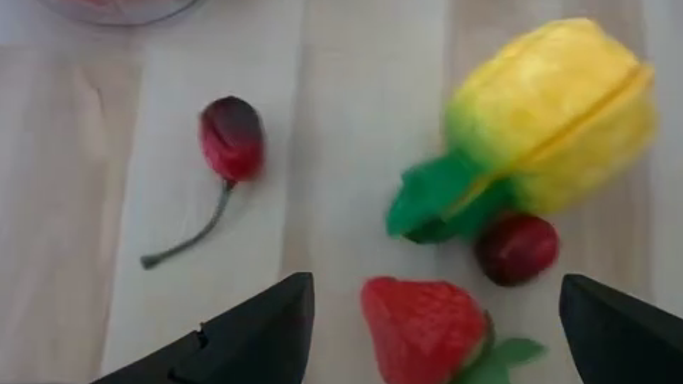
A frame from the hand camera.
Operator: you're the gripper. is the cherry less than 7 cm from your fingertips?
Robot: Yes.
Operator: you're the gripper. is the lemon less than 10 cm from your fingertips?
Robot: Yes.
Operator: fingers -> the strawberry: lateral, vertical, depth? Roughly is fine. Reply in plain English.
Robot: Estimate: 0 cm to the left, 1 cm down and 0 cm back.
